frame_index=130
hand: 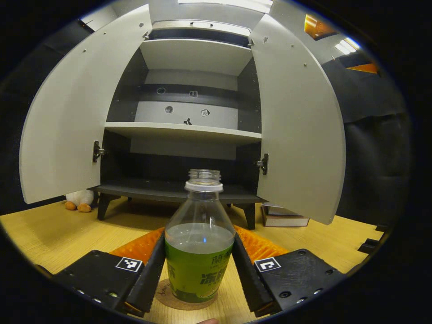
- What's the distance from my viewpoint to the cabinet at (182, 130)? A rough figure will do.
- 14 inches
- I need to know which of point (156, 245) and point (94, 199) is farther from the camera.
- point (94, 199)
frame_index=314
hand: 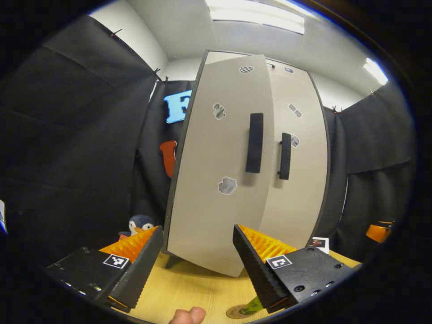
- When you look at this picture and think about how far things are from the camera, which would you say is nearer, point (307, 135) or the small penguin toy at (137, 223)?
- point (307, 135)
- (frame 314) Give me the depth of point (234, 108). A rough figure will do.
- 15 inches
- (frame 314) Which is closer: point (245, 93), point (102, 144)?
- point (245, 93)
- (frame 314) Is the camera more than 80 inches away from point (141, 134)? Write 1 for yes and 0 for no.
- 0
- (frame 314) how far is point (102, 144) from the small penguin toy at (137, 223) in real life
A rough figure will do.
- 22 inches
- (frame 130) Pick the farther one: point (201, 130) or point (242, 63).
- point (242, 63)
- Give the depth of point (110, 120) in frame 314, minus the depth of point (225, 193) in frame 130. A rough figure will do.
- 10 inches
